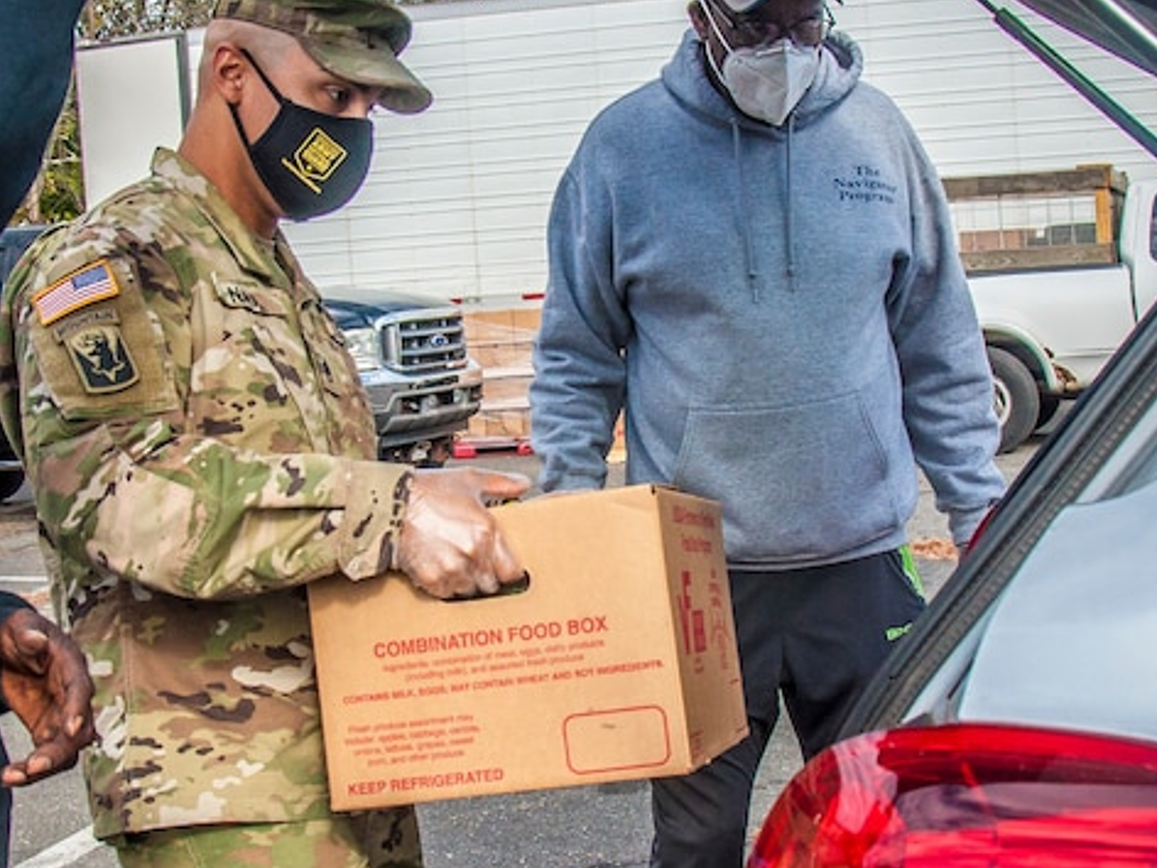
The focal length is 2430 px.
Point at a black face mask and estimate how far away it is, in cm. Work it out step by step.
Pixel: (307, 153)
Opposite edges: (229, 101), (354, 192)
Span in the image = √((354 - 229)² + (192 - 101)²) = 155 px
Actual span ≈ 17.8 cm
Distance = focal length · actual span / span in the image = 2430 · 17.8 / 155 = 279.1 cm
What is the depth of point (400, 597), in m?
2.528
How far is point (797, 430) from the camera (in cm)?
343.0
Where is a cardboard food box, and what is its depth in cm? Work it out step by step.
Pixel: (538, 658)
Opposite edges: (332, 722), (731, 599)
Span in the image = √((731 - 332)² + (722 - 599)²) = 418 px
Actual span ≈ 43.3 cm
Distance = focal length · actual span / span in the image = 2430 · 43.3 / 418 = 251.7 cm
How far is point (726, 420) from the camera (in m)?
3.454
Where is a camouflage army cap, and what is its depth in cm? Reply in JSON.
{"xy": [324, 20], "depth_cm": 278.8}
